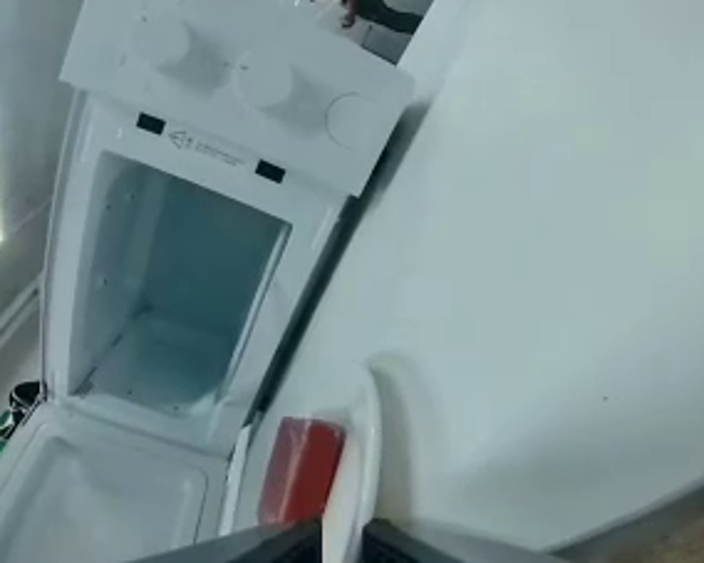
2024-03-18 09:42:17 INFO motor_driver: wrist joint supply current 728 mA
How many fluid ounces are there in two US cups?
Two US cups make 16 US fluid ounces.
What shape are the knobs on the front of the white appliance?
The knobs are round.
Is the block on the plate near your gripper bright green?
No, it's red.
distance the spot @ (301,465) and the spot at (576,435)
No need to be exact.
111 millimeters.
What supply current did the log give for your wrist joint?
The log gave a wrist joint supply current of 728 mA.
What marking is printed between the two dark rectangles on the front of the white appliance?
A small triangular symbol with text
